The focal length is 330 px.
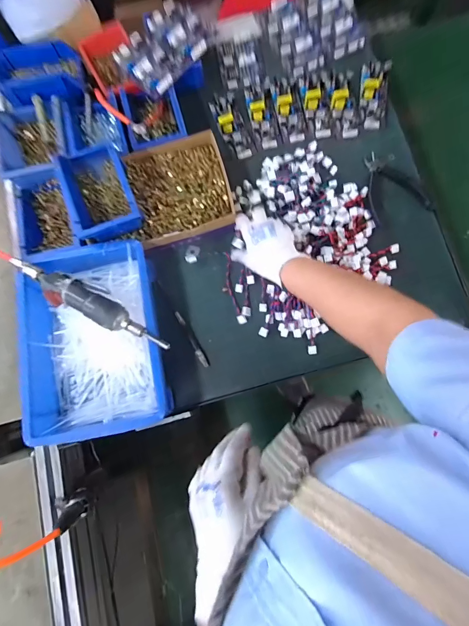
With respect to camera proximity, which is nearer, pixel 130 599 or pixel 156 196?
pixel 156 196

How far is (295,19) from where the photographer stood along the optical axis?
27.48 inches

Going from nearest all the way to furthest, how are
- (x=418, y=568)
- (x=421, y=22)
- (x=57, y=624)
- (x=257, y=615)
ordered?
(x=418, y=568), (x=257, y=615), (x=57, y=624), (x=421, y=22)

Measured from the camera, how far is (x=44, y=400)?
54.2 cm

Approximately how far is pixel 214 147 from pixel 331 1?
450 millimetres

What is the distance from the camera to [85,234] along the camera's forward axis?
52.7 cm

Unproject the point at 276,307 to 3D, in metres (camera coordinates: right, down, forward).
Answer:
(0.076, -0.010, 0.588)

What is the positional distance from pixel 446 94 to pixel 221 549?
112.9 centimetres

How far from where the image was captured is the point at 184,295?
2.013 feet

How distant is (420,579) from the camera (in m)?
0.178

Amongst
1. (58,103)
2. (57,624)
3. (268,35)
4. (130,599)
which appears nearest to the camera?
(57,624)

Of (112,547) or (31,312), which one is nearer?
(31,312)

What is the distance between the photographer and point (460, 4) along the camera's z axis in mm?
1284

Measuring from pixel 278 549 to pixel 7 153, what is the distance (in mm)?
761

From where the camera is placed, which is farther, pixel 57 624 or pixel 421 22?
pixel 421 22

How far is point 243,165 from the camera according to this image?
64.8cm

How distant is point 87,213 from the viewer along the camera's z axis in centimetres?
57.4

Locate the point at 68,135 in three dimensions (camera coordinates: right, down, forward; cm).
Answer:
(-30.4, -32.6, 61.4)

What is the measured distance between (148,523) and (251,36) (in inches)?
57.56

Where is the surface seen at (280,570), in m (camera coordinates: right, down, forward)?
(0.033, 0.183, 0.239)

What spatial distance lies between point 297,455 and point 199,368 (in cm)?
32.1

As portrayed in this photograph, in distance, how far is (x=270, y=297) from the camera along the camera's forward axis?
0.593m

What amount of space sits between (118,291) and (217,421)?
106.1 cm
